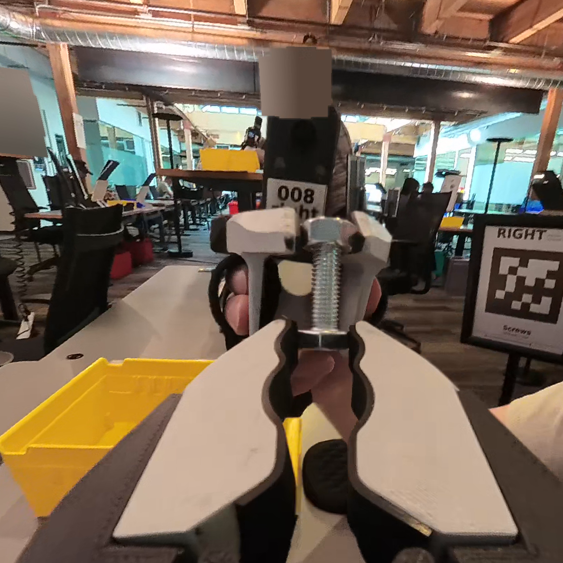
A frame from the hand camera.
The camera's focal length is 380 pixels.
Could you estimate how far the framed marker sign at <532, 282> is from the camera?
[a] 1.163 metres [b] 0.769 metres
[b]
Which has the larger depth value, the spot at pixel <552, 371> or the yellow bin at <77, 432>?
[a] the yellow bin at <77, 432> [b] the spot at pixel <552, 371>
[b]
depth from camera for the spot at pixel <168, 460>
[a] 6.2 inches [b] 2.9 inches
[b]
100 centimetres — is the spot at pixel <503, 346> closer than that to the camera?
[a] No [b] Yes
[b]
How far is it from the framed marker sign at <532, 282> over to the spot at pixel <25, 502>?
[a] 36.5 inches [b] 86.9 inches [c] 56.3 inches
[a]
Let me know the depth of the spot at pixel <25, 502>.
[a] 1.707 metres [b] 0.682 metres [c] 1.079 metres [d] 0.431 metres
[d]
